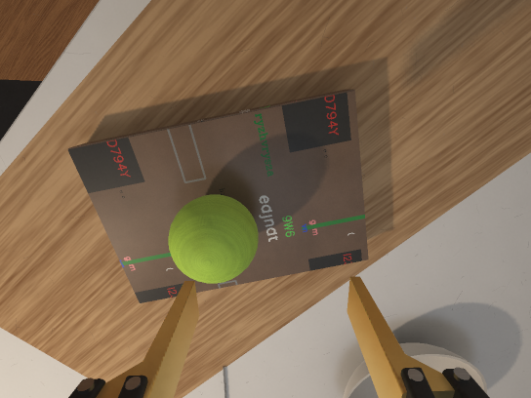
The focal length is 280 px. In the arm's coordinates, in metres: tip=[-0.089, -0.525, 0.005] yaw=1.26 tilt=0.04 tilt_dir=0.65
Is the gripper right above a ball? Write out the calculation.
Ball: at (213, 239)
Spot straight below the gripper: (267, 215)
Offset right in the image ≈ -0.037 m
Offset up in the image ≈ 0.013 m (measured in the arm's xy plane; from this camera angle, the point appears below the landing spot)
Image right, in the arm's axes = (cos(yaw), sin(yaw)) = (cos(1.26), sin(1.26)) = (0.306, 0.952)
Image up, in the arm's axes = (-sin(yaw), cos(yaw)) = (-0.952, 0.306)
Move = offset right · image right + offset up · image up = -0.037 · (0.306, 0.952) + 0.013 · (-0.952, 0.306) = (-0.024, -0.031) m
Goal = tip + move = (-0.089, -0.525) + (-0.024, -0.031) = (-0.113, -0.556) m
Distance to move = √((-0.024)² + (-0.031)²) = 0.039 m
Lined up (within 0.02 m)? 0.039 ≥ 0.02, so no
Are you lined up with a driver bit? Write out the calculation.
Driver bit: at (224, 385)
Spot straight below the gripper: (267, 215)
Offset right in the image ≈ -0.060 m
Offset up in the image ≈ -0.246 m
Image right, in the arm's axes = (cos(yaw), sin(yaw)) = (cos(1.26), sin(1.26)) = (0.306, 0.952)
Image up, in the arm's axes = (-sin(yaw), cos(yaw)) = (-0.952, 0.306)
Move = offset right · image right + offset up · image up = -0.060 · (0.306, 0.952) + (-0.246) · (-0.952, 0.306) = (0.216, -0.132) m
Goal = tip + move = (-0.089, -0.525) + (0.216, -0.132) = (0.127, -0.657) m
Distance to move = √(0.216² + (-0.132)²) = 0.253 m
Lined up (within 0.02 m)? 0.253 ≥ 0.02, so no
